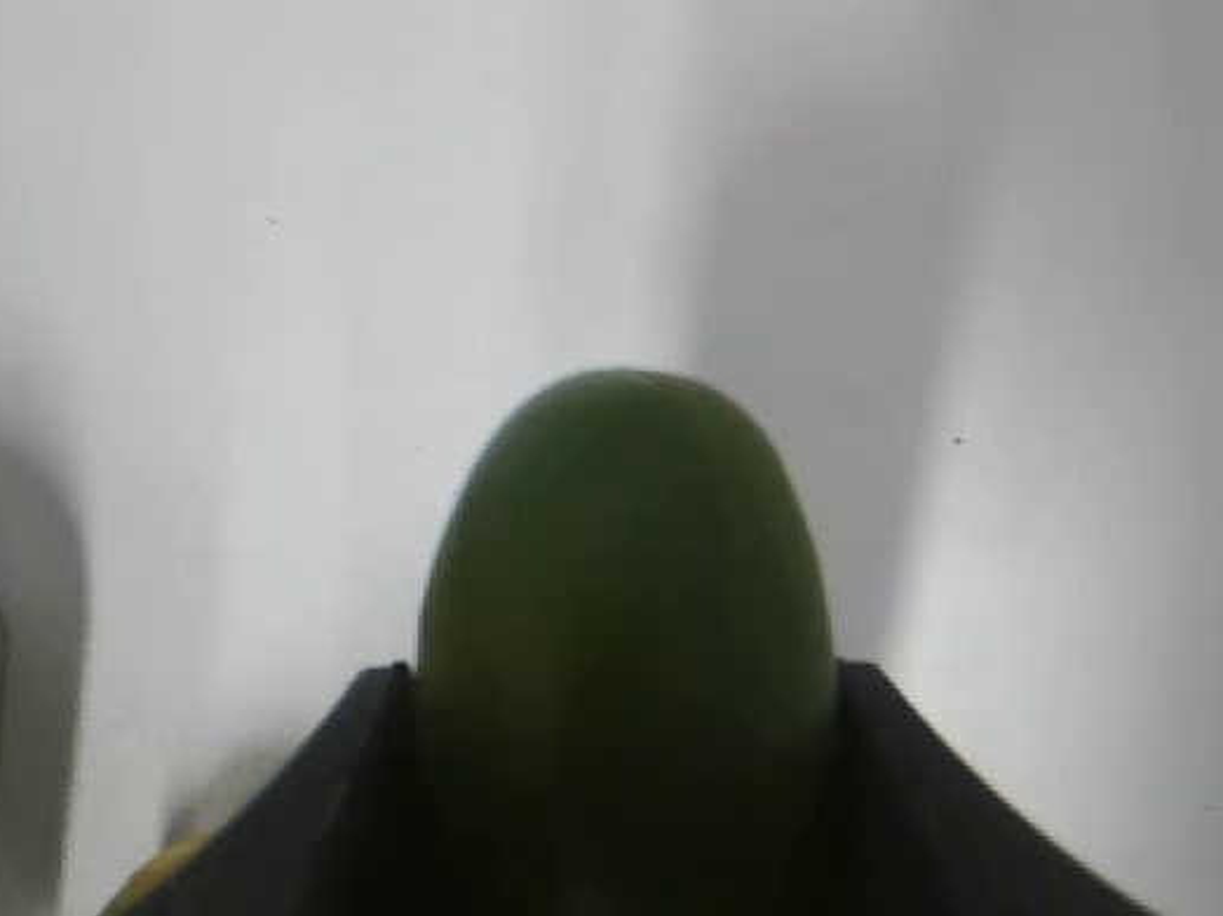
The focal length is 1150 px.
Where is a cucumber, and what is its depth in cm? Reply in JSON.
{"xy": [625, 694], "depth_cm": 9.6}
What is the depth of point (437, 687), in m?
0.105
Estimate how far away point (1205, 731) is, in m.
0.199
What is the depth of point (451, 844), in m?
0.102
